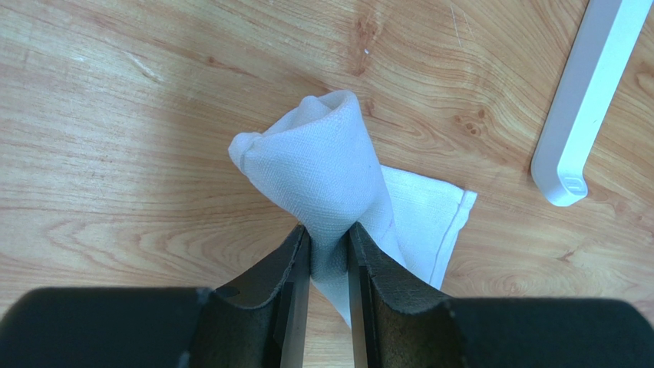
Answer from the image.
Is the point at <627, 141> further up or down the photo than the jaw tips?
up
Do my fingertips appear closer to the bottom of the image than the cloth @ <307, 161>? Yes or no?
yes
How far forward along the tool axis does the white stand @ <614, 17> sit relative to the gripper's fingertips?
approximately 0.12 metres
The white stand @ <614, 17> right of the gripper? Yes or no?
yes
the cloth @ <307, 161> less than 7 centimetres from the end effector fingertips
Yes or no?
yes
